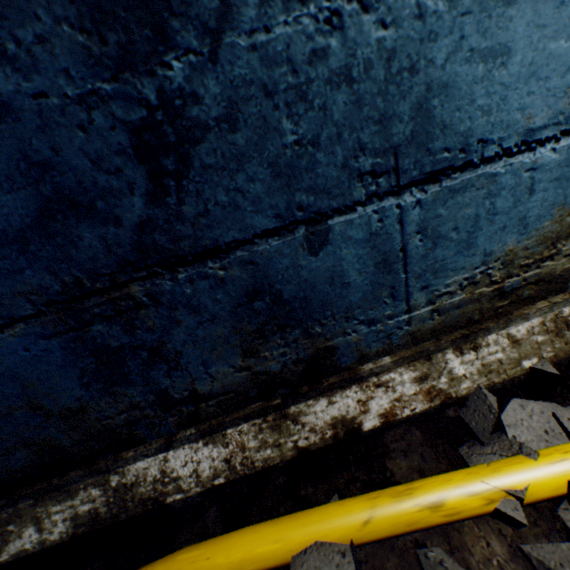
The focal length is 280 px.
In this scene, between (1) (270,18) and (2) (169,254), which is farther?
(2) (169,254)

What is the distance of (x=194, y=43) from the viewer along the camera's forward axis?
0.43m

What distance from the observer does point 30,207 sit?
0.48 metres

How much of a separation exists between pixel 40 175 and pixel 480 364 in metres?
1.08

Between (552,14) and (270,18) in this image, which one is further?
(552,14)

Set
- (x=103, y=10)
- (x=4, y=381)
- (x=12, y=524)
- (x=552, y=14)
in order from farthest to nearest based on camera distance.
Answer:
(x=12, y=524) → (x=4, y=381) → (x=552, y=14) → (x=103, y=10)

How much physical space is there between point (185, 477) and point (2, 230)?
71 cm

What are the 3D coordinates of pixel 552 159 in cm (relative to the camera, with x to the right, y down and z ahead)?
(58, -27, 61)

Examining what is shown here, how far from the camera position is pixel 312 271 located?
0.63 metres

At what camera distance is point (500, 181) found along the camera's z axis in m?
0.62

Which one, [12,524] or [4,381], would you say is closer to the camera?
[4,381]

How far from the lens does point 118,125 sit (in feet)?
1.49

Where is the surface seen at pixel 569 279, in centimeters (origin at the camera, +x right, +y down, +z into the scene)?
(78, -2, 79)

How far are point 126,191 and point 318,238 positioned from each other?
37cm

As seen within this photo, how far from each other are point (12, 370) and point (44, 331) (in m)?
0.13

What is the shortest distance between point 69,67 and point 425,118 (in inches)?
23.1

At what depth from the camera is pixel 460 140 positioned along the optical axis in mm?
561

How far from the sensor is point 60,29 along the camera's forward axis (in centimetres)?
39

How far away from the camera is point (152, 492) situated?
77 centimetres

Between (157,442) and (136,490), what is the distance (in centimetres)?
14

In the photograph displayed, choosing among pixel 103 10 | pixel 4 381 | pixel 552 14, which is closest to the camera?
pixel 103 10

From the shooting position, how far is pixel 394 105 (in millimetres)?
512

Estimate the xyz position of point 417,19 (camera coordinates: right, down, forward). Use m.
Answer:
(0.21, -0.43, 0.46)
